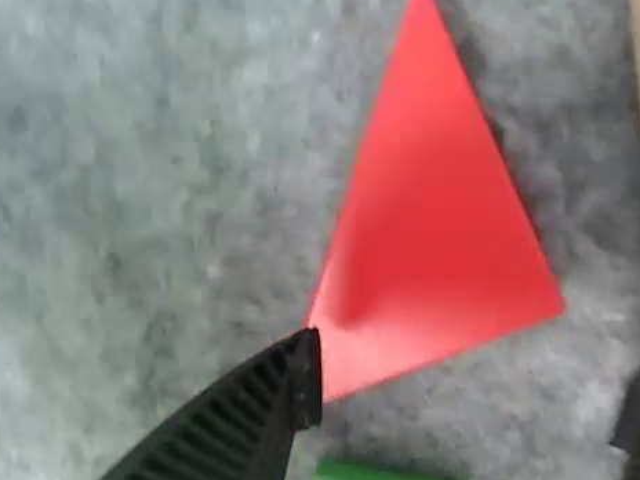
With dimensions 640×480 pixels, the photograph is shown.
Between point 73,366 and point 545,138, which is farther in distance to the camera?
point 73,366

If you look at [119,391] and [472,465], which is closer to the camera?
[472,465]

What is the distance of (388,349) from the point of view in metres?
0.136

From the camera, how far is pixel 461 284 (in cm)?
12.7

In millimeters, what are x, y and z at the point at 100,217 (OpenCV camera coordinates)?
(-52, -5, 154)

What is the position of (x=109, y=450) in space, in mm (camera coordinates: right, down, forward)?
(-57, 57, 173)

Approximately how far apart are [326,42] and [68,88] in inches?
2.45

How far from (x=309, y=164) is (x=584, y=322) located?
66 mm

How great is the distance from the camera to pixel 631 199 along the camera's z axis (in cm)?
11.6

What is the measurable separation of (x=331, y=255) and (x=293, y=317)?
19 millimetres

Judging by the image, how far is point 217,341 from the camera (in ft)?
0.500

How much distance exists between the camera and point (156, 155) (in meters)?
0.145

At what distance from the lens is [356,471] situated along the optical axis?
14.7cm

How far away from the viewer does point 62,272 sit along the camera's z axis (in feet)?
0.530

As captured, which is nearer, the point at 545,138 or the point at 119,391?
the point at 545,138

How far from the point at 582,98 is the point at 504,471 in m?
0.083

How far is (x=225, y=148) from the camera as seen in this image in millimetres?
139

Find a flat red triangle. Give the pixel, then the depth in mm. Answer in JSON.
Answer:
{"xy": [432, 224], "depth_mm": 127}
